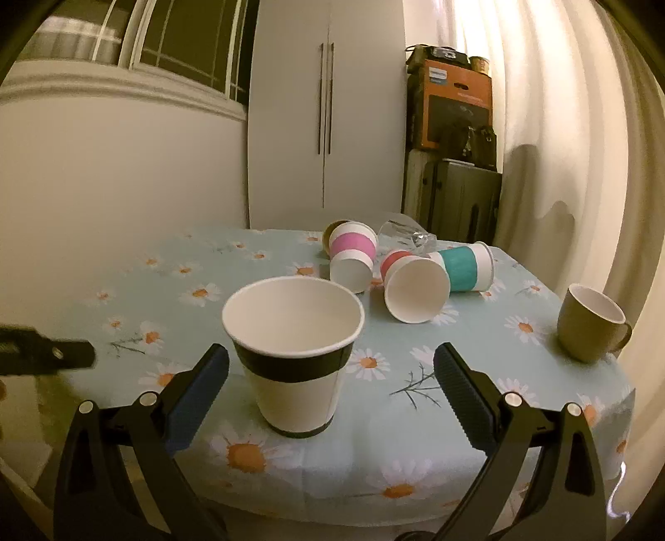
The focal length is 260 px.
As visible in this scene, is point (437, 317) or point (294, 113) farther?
point (294, 113)

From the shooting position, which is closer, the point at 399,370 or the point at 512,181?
the point at 399,370

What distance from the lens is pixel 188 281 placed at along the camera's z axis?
0.343 m

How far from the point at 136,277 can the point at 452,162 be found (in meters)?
1.189

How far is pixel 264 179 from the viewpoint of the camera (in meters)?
1.550

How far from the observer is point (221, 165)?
48.63 inches

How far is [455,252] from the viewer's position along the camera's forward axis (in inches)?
12.42

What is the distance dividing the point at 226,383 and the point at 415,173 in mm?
1457

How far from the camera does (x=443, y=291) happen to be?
26.1 centimetres

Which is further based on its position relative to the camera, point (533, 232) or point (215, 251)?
point (533, 232)

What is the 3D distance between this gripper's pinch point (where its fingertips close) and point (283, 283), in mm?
51

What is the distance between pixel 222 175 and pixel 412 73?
1306 millimetres

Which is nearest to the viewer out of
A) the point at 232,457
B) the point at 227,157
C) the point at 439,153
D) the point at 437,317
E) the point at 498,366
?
the point at 232,457

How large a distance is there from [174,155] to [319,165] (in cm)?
90.5

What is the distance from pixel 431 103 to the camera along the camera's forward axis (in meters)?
1.026

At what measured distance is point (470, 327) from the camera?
0.261m

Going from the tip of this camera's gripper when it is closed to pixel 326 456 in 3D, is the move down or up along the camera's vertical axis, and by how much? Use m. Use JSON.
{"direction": "down", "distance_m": 0.079}

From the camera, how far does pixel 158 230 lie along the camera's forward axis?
805 millimetres

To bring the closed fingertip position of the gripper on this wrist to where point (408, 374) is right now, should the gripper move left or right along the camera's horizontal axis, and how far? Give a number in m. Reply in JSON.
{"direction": "right", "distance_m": 0.067}

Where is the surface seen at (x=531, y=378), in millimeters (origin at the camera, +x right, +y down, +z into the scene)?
(200, 100, 178)

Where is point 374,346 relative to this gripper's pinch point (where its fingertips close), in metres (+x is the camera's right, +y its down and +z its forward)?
(0.042, 0.031, 0.109)

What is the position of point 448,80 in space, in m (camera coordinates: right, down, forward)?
(0.628, -1.034, 0.938)

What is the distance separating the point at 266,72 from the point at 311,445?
1.841 metres

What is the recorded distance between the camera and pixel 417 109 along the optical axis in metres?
1.153

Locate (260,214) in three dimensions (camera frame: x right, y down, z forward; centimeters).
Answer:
(-46.7, -41.5, 165.5)

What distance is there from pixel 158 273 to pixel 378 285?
0.360 m

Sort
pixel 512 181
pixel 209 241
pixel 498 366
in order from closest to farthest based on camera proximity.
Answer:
pixel 498 366 → pixel 209 241 → pixel 512 181
